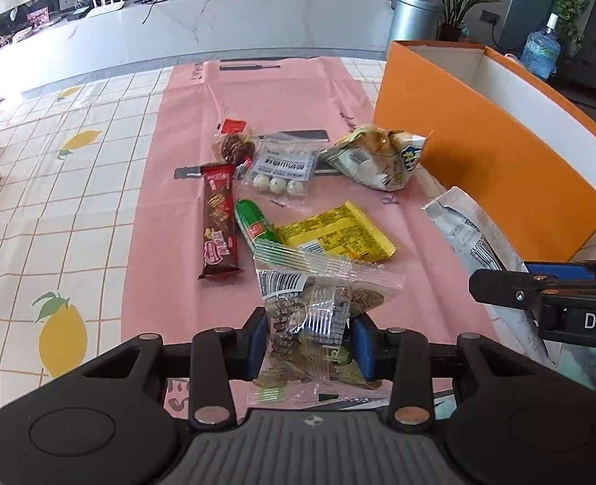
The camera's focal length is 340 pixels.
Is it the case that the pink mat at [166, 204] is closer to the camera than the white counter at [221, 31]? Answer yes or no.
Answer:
Yes
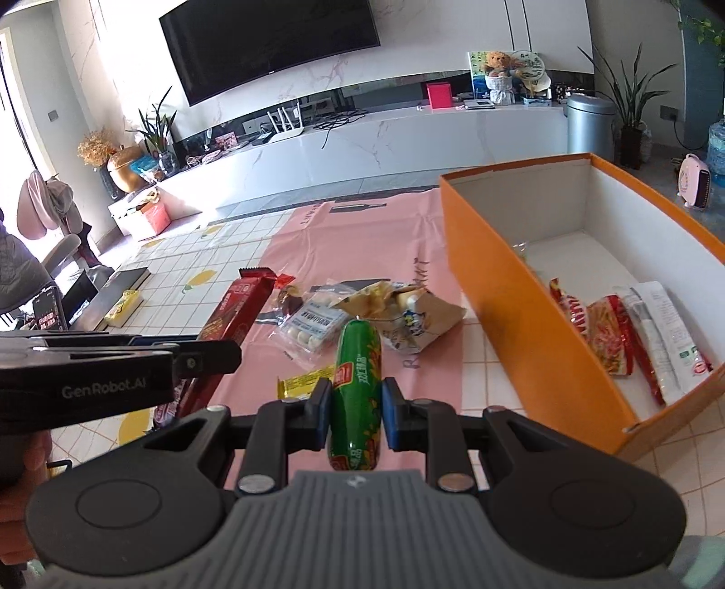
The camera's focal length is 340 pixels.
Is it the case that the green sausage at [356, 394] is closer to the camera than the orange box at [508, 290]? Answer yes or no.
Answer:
Yes
